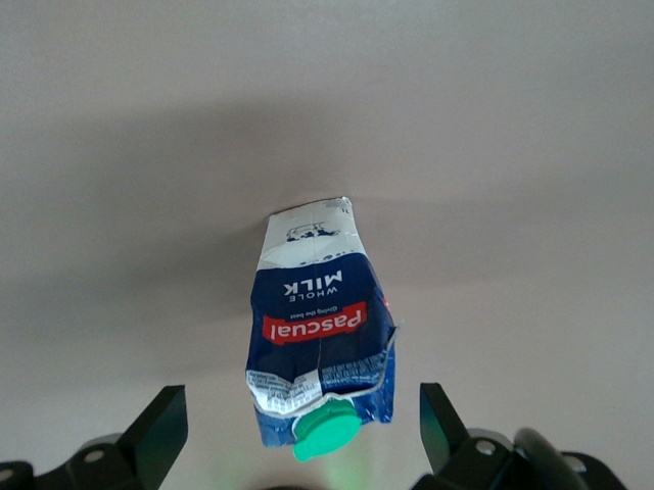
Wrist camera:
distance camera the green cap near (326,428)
It's about 18.1cm away.
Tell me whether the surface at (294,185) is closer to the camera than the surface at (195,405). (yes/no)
Yes.
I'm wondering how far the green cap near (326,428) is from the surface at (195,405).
Close to 31.7cm.
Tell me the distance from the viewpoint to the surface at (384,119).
Roughly 32.2cm.
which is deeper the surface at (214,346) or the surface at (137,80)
The surface at (214,346) is further away.
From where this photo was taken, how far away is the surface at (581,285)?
Depth: 41.3cm.
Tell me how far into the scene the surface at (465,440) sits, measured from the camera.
I'd estimate 11.2cm.
